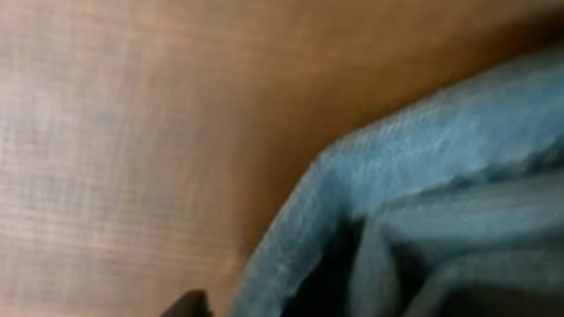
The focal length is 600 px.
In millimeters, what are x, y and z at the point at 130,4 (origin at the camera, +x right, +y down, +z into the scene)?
(-21, -22, 85)

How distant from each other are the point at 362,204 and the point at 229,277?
3.3cm

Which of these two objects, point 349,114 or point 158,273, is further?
point 158,273

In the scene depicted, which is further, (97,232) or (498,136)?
(97,232)

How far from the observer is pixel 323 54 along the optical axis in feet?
0.29

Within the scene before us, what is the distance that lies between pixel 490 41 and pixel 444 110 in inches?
0.48

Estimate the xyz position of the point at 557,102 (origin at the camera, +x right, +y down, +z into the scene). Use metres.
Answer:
(0.039, -0.008, 0.081)

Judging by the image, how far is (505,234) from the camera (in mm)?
92

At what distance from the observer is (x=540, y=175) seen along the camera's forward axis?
0.290 feet

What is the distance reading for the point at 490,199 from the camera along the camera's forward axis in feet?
0.29

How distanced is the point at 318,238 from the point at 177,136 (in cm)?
2.7

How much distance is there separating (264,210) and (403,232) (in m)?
0.02

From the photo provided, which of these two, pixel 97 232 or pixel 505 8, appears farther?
pixel 97 232

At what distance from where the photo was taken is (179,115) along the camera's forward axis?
95mm

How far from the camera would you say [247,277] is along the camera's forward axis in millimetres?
105

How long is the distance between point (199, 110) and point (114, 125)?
0.01 m

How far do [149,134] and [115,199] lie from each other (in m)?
0.01

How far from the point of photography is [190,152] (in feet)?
0.32

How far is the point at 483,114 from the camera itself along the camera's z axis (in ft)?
0.28

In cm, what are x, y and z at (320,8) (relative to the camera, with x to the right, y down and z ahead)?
(0.5, -2.1, 8.4)

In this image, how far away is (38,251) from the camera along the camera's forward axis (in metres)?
0.11
